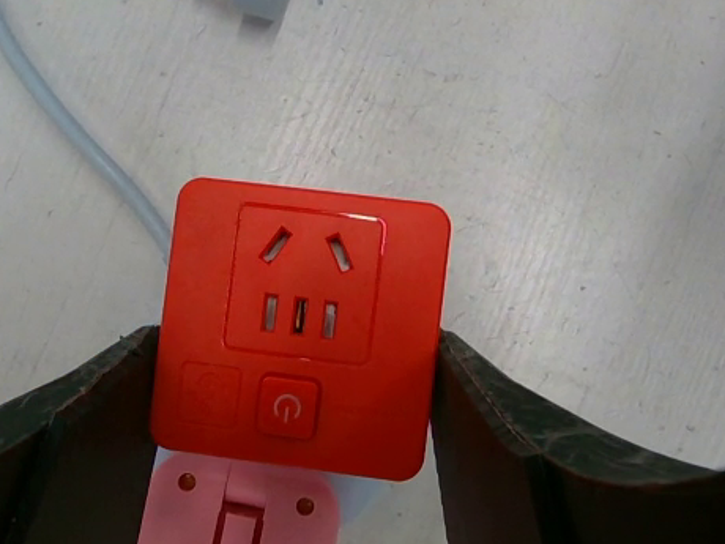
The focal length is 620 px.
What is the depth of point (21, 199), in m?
0.250
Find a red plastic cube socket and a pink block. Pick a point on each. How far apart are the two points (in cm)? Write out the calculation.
Red plastic cube socket: pixel (301, 333), depth: about 13.0 cm
Pink block: pixel (245, 514), depth: about 20.2 cm
Difference in the image plane: about 7.0 cm
Depth difference = 20.2 - 13.0 = 7.2 cm
Straight-line distance = sqrt(difference in the image plane^2 + depth difference^2) = sqrt(7.0^2 + 7.2^2) = 10.0 cm
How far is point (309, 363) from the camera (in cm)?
12.9
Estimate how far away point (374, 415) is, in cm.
12.8
